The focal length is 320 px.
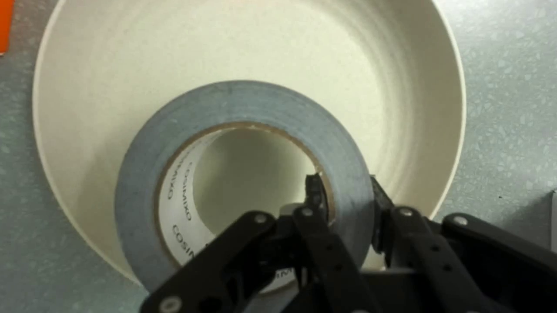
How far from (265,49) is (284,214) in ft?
0.378

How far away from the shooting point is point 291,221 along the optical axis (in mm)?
129

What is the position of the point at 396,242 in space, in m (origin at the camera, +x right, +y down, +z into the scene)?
(0.044, 0.032, 0.121)

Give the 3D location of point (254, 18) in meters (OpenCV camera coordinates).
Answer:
(-0.016, -0.085, 0.196)

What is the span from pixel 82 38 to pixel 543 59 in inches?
11.59

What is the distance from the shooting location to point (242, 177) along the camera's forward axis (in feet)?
0.751

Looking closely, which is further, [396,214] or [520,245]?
[396,214]

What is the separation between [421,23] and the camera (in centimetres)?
18.4

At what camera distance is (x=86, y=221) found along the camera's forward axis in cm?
20.5

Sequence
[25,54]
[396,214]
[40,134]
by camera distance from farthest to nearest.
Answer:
[25,54], [40,134], [396,214]

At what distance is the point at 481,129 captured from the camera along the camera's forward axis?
0.765 feet

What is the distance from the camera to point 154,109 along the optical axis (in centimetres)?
20.9

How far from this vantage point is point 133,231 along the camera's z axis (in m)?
0.143

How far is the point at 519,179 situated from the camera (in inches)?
9.78

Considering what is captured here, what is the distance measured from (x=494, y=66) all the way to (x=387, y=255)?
0.167 metres

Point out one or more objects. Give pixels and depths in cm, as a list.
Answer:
- roll (243, 101): 13.8 cm

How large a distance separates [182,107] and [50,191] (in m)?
0.163

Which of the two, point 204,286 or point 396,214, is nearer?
point 204,286
